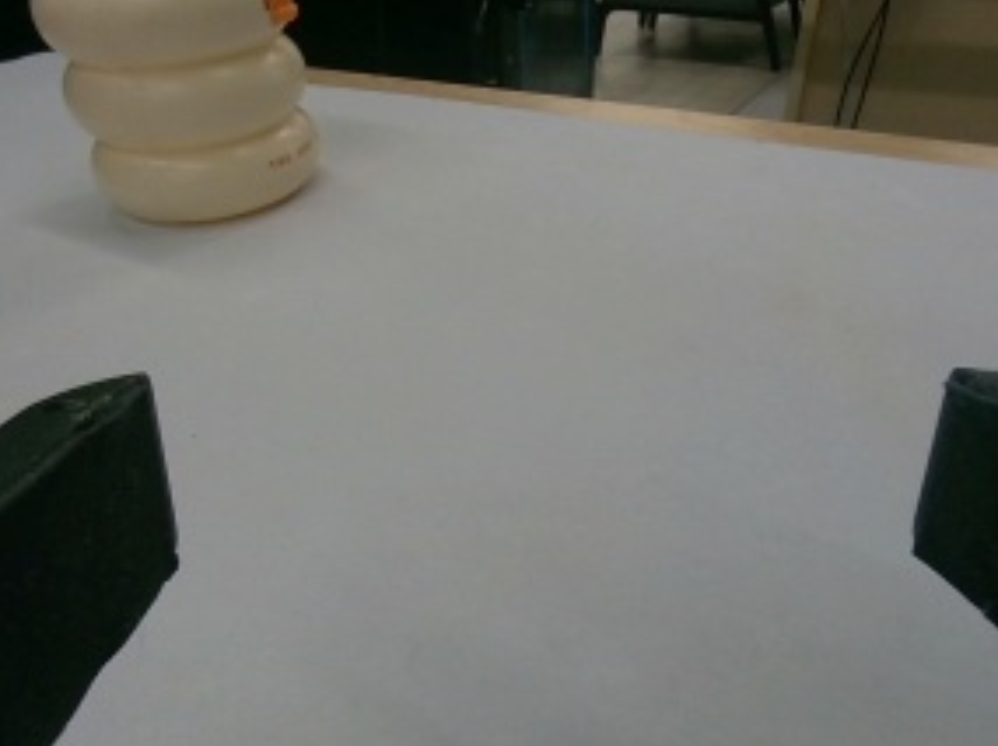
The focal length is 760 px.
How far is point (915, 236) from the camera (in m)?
0.290
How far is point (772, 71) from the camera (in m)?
3.055
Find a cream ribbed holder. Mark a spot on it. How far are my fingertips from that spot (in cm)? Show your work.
Where the fingertips would meet: pixel (549, 457), depth ~ 11.2 cm
Cream ribbed holder: pixel (183, 82), depth ~ 30.1 cm
Ahead = object depth - fingertip depth = 30.1 - 11.2 = 18.9 cm
Right of the fingertips ~ -13.0 cm
Down from the fingertips ~ -13.8 cm
Straight-line distance = sqrt(ahead**2 + right**2 + down**2) = sqrt(18.9**2 + (-13.0)**2 + (-13.8)**2) = 26.8 cm
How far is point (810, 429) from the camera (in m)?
0.204
